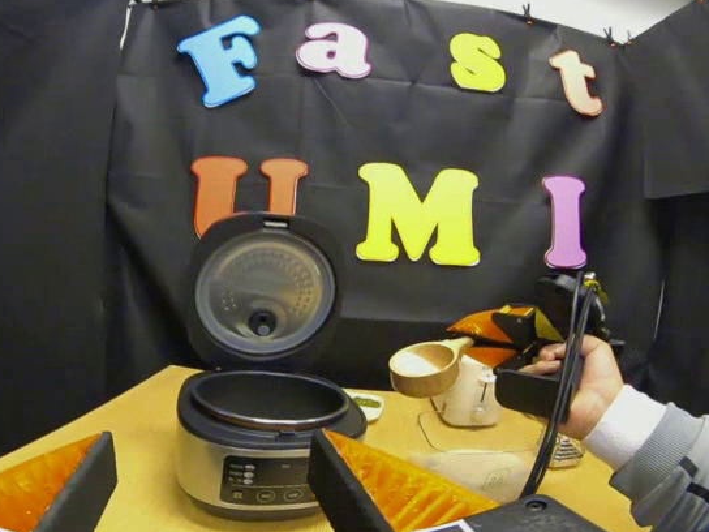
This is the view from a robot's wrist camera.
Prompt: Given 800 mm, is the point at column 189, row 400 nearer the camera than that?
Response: yes

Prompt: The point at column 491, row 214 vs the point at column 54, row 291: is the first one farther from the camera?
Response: yes

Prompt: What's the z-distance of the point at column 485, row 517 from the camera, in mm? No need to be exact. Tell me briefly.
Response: From the viewpoint of this photo, the point at column 485, row 517 is 83 mm away.

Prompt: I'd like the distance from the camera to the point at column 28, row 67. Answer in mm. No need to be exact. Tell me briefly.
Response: Along the camera's viewing axis, the point at column 28, row 67 is 686 mm out.

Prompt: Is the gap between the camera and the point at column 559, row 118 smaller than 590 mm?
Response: no

